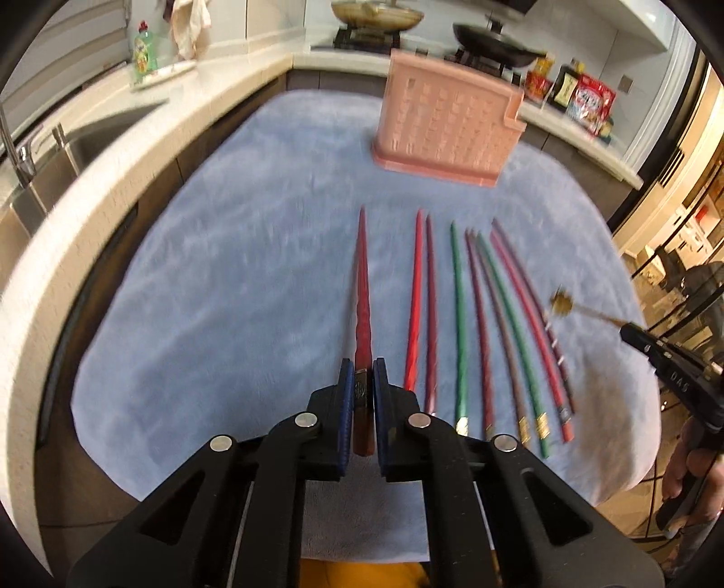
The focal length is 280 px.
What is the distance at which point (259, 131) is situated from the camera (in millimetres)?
346

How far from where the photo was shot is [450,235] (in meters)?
0.28

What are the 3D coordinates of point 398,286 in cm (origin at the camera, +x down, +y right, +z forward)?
(-0.6, 3.0, 23.5)

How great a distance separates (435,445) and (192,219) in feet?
0.94

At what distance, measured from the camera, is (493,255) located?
0.908 feet

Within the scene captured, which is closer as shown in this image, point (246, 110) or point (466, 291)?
point (466, 291)

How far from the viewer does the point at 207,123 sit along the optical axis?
32.1cm

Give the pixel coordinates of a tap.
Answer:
(22, 158)

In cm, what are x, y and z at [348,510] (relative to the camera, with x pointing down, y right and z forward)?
(14.0, -0.9, 14.0)

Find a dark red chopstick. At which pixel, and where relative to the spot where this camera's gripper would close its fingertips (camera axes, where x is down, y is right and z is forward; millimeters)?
[362, 281], offset (-45, 0, 92)

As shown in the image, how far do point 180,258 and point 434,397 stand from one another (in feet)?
0.81

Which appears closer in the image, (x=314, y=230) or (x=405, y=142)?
(x=314, y=230)

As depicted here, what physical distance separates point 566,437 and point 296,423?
0.25 metres

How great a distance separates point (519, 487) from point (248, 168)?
0.36 meters

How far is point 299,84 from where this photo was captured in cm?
61.3

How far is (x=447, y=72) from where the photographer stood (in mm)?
214

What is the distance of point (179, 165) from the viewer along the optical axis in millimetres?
309

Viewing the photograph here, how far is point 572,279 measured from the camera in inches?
11.16

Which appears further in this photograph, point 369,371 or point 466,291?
point 466,291

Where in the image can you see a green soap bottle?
(145, 49)

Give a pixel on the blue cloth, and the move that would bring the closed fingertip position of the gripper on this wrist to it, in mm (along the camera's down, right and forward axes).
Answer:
(226, 294), offset (-34, -110, 75)
